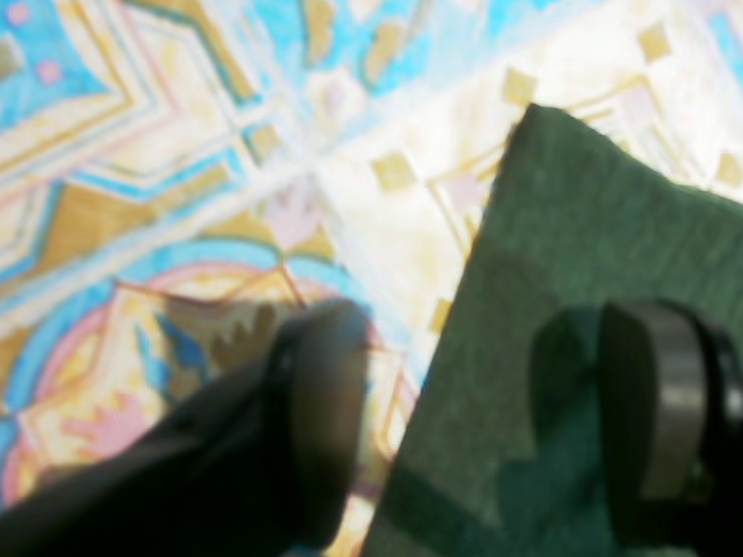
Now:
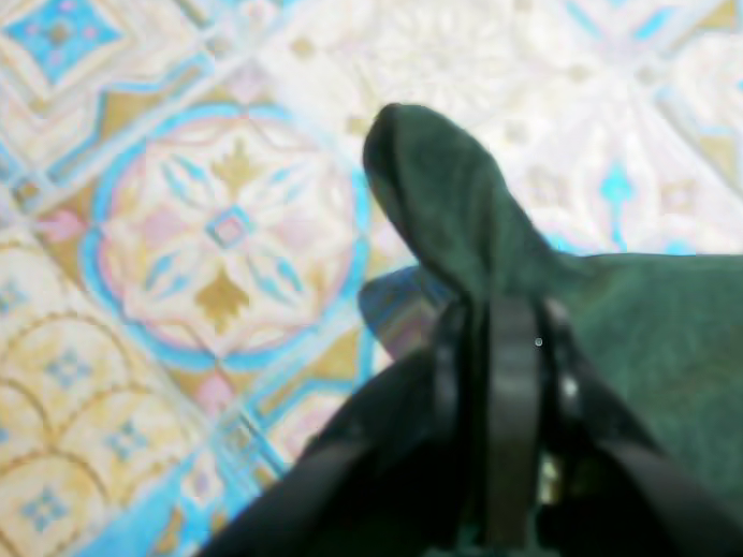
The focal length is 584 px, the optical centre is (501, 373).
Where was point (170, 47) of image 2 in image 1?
[183, 128]
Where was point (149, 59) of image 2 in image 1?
[146, 142]
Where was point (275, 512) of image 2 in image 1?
on the gripper
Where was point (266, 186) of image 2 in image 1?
hidden
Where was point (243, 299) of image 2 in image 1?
out of view
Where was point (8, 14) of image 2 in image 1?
out of view
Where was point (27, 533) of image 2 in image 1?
out of view
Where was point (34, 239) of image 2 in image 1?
out of view
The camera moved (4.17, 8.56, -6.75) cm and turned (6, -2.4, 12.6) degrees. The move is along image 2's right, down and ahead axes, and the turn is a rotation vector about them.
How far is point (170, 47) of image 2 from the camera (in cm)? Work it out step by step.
Match in image 1: (183, 128)
Lens distortion: small
Corrected for the turn = (183, 128) rotated by (-6, 2.4, -12.6) degrees = (186, 269)
Shift in y = 269 - 47 = 222 px
Pixels from centre = 269 - 373 = -104 px
Depth = (focal length · move down - pixels from centre · move ahead) / shift = (584 · 8.56 - (-104) · (-6.75)) / 222 = (4999.04 - 702) / 222 = 4297.04 / 222 = 19.4 cm
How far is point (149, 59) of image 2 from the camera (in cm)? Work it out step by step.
Match in image 1: (146, 142)
Lens distortion: small
Corrected for the turn = (146, 142) rotated by (-6, 2.4, -12.6) degrees = (155, 289)
Shift in y = 289 - 59 = 230 px
Pixels from centre = 289 - 373 = -84 px
Depth = (focal length · move down - pixels from centre · move ahead) / shift = (584 · 8.56 - (-84) · (-6.75)) / 230 = (4999.04 - 567) / 230 = 4432.04 / 230 = 19.3 cm
